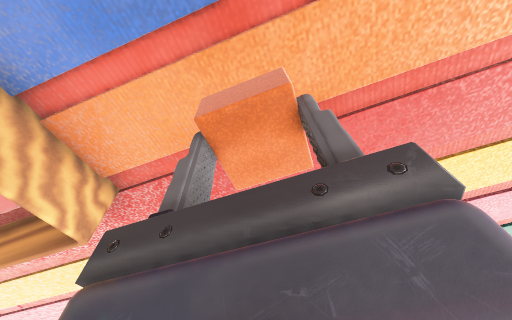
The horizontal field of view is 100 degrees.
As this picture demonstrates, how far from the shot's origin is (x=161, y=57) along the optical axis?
286 mm

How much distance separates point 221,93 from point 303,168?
0.268 ft

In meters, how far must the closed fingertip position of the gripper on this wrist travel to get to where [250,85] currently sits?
0.027

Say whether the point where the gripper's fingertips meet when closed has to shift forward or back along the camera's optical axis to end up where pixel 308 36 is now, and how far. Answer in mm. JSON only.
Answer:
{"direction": "forward", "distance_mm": 119}

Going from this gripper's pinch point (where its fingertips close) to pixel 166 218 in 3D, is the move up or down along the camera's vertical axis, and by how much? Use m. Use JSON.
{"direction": "down", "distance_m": 0.045}

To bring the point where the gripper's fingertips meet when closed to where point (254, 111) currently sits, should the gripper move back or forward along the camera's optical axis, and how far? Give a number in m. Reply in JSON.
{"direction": "back", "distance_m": 0.021}

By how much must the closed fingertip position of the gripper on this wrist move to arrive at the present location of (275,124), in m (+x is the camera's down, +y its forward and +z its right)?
(0.001, -0.014, 0.014)

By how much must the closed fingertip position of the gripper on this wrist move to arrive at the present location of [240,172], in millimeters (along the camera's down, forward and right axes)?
(34, 10, -10)

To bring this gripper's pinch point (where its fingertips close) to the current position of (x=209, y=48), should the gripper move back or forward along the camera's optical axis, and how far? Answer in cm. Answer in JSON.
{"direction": "forward", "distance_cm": 12.1}

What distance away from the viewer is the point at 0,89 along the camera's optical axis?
0.288 metres

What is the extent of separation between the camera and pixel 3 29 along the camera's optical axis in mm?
251

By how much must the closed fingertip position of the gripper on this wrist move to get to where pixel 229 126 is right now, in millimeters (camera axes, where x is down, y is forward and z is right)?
(3, -15, -16)

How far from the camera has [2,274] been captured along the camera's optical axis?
592 millimetres

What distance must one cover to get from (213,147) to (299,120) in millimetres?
60

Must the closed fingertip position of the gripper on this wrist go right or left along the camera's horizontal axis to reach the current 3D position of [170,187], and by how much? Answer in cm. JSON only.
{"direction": "left", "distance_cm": 4.3}

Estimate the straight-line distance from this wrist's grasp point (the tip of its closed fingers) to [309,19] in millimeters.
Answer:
194

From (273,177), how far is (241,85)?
0.072 metres

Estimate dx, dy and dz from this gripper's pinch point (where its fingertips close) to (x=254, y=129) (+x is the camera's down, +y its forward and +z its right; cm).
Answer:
(0.4, -1.3, 0.1)

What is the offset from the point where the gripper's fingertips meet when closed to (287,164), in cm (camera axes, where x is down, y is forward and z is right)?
(2.8, 0.7, 2.5)

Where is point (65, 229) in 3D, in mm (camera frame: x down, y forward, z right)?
(101, 313, -276)
